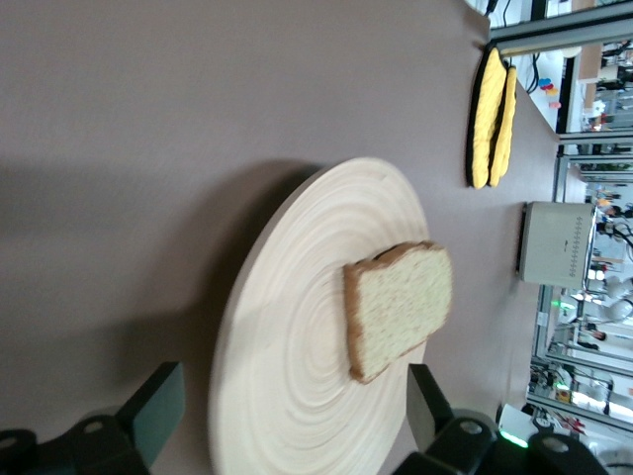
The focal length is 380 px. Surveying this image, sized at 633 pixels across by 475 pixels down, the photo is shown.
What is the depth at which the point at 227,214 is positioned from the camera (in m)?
0.25

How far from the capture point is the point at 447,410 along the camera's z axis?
11.6cm

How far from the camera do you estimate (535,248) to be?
1.14 metres

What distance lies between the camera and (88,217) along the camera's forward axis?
180 millimetres

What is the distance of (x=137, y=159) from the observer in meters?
0.20

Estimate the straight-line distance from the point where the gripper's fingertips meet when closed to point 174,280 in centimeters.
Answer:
10.1

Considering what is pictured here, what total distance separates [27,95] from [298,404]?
264mm

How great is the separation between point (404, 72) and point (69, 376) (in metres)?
0.41

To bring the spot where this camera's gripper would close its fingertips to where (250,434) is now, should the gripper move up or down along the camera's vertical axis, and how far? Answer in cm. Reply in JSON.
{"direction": "down", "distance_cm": 6.4}

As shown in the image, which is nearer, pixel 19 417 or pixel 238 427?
pixel 19 417

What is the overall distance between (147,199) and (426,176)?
15.41 inches

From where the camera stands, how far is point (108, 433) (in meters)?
0.10

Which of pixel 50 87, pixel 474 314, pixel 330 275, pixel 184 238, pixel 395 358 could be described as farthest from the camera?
pixel 474 314

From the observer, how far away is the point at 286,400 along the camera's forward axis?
291mm

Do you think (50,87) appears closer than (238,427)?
Yes

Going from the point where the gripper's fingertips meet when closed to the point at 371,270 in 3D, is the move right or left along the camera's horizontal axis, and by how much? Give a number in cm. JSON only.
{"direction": "right", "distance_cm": 5.6}

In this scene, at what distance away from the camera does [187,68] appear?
213 millimetres

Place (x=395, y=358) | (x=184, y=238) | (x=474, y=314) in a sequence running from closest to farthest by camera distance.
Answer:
(x=184, y=238), (x=395, y=358), (x=474, y=314)

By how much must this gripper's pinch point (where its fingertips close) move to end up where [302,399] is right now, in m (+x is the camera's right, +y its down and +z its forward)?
(-0.004, 0.066, 0.147)

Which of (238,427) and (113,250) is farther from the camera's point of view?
(238,427)

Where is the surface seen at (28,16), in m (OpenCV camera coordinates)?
(-0.118, -0.091, 0.154)

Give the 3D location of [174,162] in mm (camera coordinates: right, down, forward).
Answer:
(-81, -44, 213)

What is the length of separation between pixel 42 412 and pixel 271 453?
0.15 meters

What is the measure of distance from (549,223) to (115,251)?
1.21 meters

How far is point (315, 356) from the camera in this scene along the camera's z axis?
32.3cm

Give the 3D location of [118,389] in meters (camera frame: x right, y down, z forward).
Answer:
(-0.106, 0.078, 0.201)

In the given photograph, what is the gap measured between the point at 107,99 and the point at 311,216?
0.14 meters
